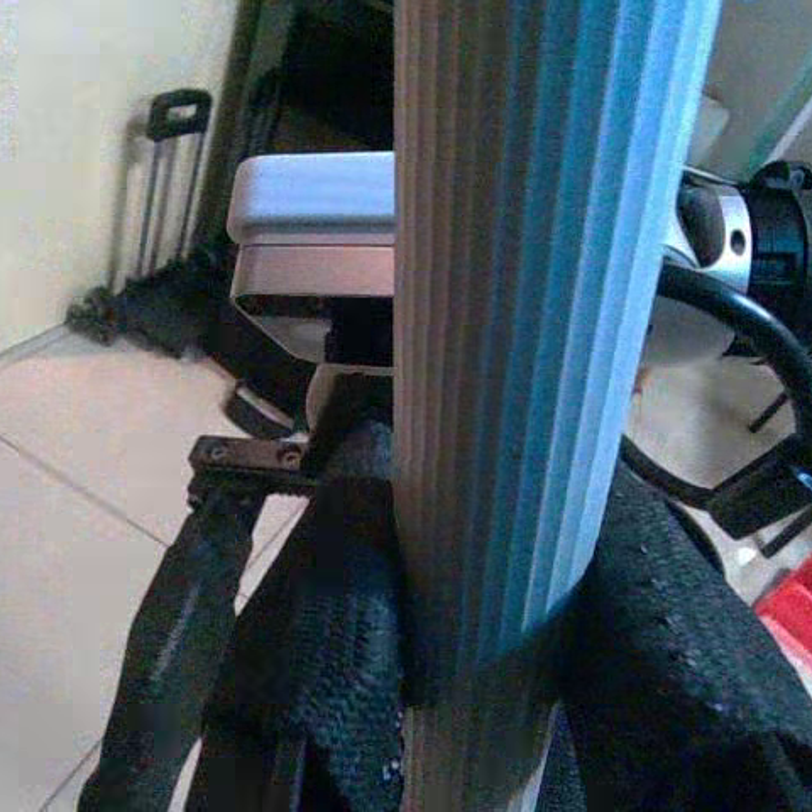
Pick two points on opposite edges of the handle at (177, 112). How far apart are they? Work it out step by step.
Physical span: about 6.4 cm
Endpoints: (174, 92), (182, 135)
Span in the image = sqrt((182 - 174)^2 + (135 - 92)^2) = 44 px
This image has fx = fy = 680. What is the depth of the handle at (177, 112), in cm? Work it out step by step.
Distance from the camera = focal length * physical span / span in the image = 680 * 6.4 / 44 = 98.9 cm
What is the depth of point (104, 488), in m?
0.949
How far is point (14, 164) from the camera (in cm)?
90.4
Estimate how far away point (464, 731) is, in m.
0.077
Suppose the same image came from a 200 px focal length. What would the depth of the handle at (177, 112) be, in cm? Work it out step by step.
Distance from the camera = focal length * physical span / span in the image = 200 * 6.4 / 44 = 29.1 cm
